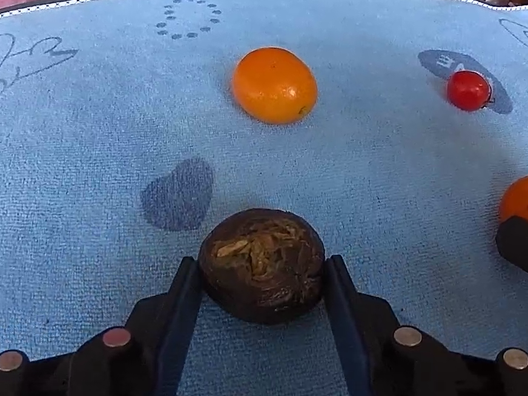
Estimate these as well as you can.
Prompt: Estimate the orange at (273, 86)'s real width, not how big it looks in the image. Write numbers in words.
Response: Four centimetres

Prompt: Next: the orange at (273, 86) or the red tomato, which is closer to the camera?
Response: The orange

